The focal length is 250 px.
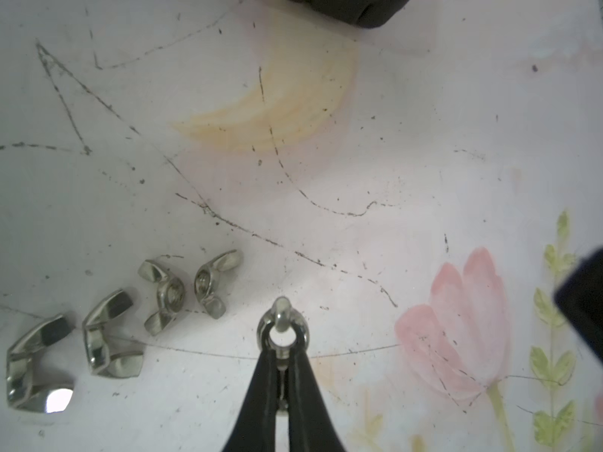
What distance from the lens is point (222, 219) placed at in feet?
0.436

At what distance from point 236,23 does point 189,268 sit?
0.126 m

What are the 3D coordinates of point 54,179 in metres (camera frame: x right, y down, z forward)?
(-0.112, -0.020, 0.105)

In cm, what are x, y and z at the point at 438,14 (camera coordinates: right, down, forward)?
(9.6, -14.0, 18.4)

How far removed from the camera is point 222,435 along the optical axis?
134mm

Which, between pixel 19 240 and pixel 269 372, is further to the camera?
pixel 19 240

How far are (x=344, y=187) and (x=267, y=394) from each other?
11.6cm

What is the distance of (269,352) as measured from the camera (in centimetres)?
9.1

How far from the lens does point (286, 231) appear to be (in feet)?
0.479

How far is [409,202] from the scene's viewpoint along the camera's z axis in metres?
0.177

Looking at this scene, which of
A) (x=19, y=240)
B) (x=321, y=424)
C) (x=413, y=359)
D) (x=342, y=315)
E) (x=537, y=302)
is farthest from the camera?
(x=537, y=302)

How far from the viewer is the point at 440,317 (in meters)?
0.188

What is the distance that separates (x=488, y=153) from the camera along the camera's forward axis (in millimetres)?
204

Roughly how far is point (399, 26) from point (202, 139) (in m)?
0.149

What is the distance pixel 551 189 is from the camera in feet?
0.756

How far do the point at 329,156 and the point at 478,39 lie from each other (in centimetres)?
15.4

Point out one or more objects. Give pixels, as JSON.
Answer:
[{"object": "wing nut", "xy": [281, 309]}]
